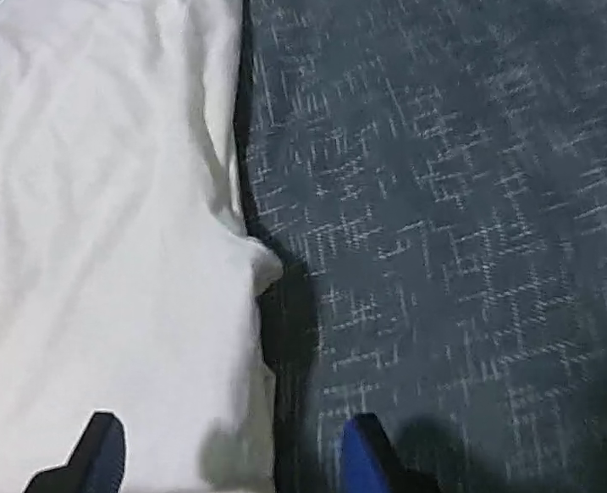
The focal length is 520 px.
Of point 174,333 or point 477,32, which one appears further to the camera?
point 477,32

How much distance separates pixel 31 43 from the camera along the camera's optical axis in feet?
0.888

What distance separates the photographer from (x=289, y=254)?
0.602ft

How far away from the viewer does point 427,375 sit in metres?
0.145

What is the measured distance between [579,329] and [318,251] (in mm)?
90

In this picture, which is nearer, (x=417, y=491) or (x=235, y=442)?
(x=417, y=491)

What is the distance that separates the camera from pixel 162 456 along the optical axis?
0.152 meters

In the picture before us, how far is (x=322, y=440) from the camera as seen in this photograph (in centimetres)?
14.8

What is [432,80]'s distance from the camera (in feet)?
0.620

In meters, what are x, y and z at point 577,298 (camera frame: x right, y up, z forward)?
(0.081, -0.013, 0.137)

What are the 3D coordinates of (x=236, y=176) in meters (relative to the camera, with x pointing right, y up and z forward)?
(-0.026, 0.028, 0.202)

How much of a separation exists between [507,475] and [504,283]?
0.056 meters

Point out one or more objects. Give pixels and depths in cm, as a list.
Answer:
- shirt (83,238): 20.2 cm

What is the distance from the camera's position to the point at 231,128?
211 mm

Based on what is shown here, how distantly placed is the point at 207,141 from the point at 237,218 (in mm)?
38

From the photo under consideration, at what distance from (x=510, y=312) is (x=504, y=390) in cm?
2.3

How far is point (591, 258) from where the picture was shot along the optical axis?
0.140m
